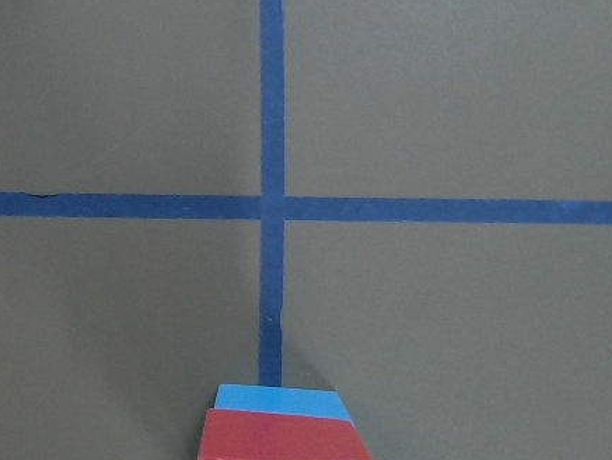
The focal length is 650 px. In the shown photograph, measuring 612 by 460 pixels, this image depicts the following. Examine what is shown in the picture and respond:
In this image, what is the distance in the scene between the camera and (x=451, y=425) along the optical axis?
0.923 ft

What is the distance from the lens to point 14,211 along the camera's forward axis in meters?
0.265

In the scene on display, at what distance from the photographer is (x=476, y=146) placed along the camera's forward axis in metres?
0.283

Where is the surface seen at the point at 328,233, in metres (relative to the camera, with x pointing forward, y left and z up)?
(0.277, -0.009, -0.002)

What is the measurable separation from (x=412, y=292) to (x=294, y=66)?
0.108m

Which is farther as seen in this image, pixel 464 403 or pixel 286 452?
pixel 464 403

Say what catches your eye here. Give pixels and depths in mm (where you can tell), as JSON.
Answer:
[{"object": "light blue block", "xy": [283, 400], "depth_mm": 252}, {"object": "red block", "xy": [283, 436]}]

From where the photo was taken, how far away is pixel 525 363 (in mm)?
284

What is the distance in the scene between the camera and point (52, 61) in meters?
0.266

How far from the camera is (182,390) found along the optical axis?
0.889 feet

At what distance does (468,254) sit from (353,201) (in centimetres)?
5.4

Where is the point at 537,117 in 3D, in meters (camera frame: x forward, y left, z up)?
(0.285, -0.098, 0.048)

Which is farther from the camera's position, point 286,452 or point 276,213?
point 276,213

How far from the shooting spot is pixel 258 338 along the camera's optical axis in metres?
0.274

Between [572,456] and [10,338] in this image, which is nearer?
[10,338]

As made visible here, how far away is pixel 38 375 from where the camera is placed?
26.5 centimetres

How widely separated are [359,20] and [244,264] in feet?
0.373

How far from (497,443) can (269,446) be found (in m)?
0.129
